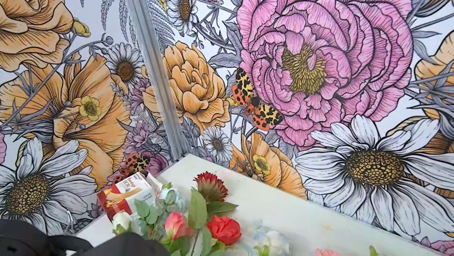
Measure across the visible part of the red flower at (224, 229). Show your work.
True size ~ 7.1 cm
Edge pixels: (210, 220), (239, 238)
Size in the image = sqrt((239 - 210)**2 + (238 - 220)**2) = 34 px
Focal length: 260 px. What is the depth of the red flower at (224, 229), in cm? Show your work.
Depth = focal length * true size / size in the image = 260 * 7.1 / 34 = 54.3 cm
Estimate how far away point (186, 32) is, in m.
0.672
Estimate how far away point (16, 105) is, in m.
0.576
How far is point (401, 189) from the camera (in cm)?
50.9
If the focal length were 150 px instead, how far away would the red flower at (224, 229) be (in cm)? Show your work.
Depth = focal length * true size / size in the image = 150 * 7.1 / 34 = 31.3 cm
